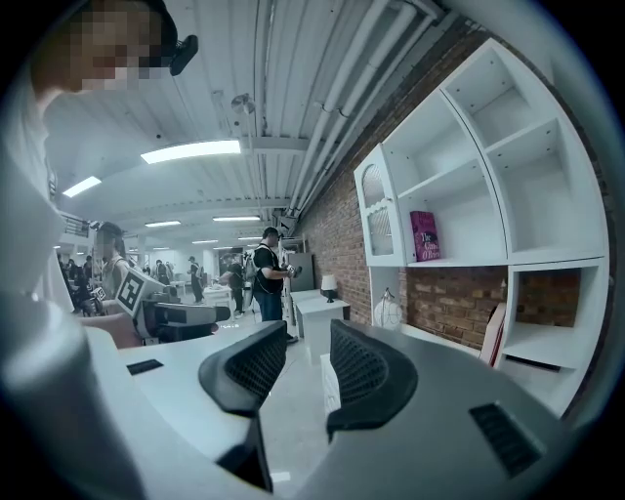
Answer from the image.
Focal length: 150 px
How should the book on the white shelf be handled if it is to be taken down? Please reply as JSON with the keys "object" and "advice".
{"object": "book", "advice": "Grip it gently but firmly by its sides, and lift it clear of the shelf without bending the cover."}
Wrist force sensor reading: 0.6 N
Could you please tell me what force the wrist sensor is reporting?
The wrist force sensor is reporting 0.6 N.
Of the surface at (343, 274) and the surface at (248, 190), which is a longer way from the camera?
the surface at (248, 190)
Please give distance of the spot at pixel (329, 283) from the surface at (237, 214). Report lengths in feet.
10.2 feet
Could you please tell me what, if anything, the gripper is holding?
Nothing
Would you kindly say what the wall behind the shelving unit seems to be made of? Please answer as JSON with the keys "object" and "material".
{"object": "wall", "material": "brick"}
